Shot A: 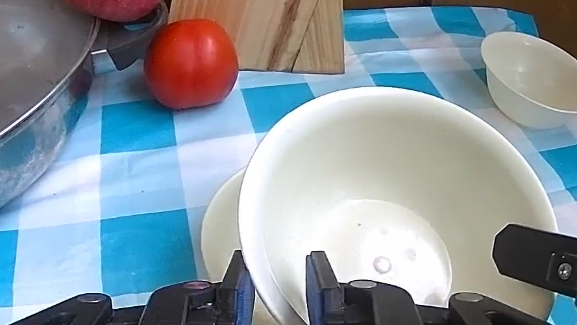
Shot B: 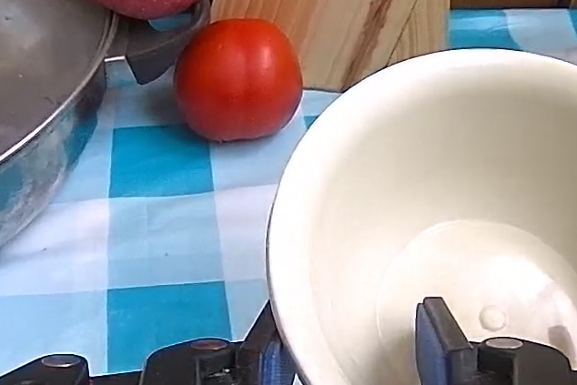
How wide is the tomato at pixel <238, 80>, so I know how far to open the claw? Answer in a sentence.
The tomato at pixel <238, 80> has a width of 6.9 centimeters.
